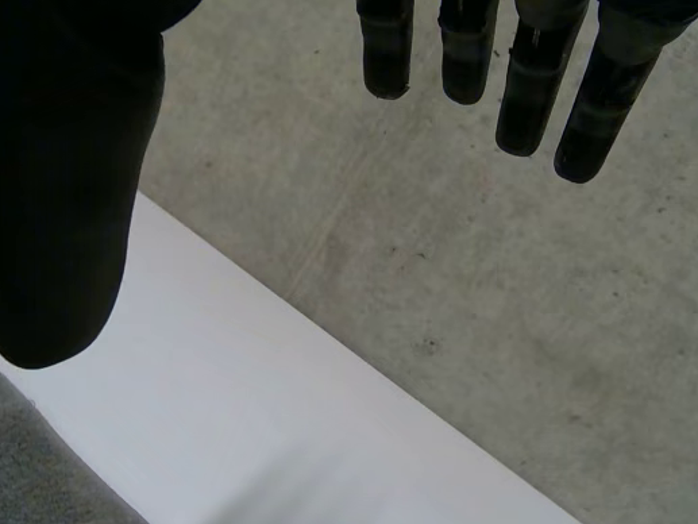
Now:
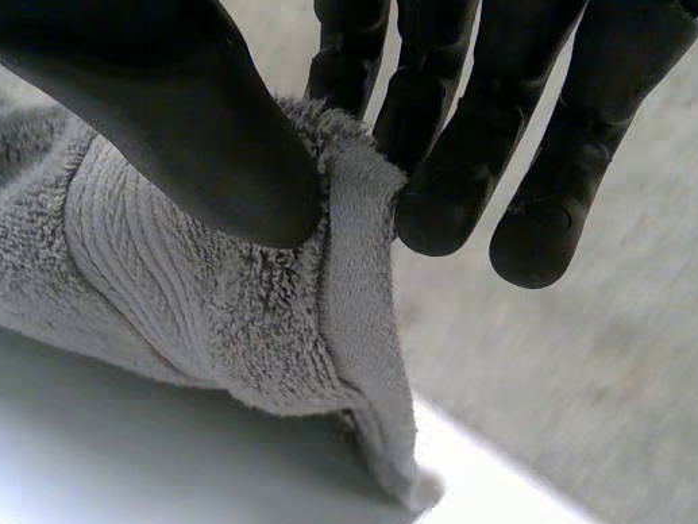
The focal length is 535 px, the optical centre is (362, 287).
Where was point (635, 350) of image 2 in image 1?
[601, 390]
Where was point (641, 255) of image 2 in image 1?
[613, 321]
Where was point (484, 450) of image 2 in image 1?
[484, 457]
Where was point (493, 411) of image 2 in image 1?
[491, 426]
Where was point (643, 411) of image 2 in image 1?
[603, 434]
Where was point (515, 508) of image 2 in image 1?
[509, 505]
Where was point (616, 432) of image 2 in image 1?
[582, 448]
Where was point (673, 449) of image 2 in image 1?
[622, 461]
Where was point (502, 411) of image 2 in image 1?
[499, 426]
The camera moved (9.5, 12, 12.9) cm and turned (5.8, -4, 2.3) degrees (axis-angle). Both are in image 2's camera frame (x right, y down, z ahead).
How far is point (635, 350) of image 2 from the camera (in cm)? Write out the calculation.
Match in image 1: (601, 390)
Lens distortion: small
With the camera's turn undone = (601, 390) rotated by (-5.8, 4, -2.3) degrees = (659, 441)
Shift in y = 441 − 350 = 91 px
Pixels from centre = 441 − 287 = 154 px
Depth = (focal length × move down − pixels from centre × move ahead) ÷ shift = (535 × 12 − 154 × 12.9) ÷ 91 = (6420 − 1986.6) ÷ 91 = 4433.4 ÷ 91 = 48.7 cm
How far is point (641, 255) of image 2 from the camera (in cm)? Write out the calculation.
Match in image 1: (613, 321)
Lens distortion: small
With the camera's turn undone = (613, 321) rotated by (-5.8, 4, -2.3) degrees = (666, 367)
Shift in y = 367 − 255 = 112 px
Pixels from centre = 367 − 287 = 80 px
Depth = (focal length × move down − pixels from centre × move ahead) ÷ shift = (535 × 12 − 80 × 12.9) ÷ 112 = (6420 − 1032) ÷ 112 = 5388 ÷ 112 = 48.1 cm
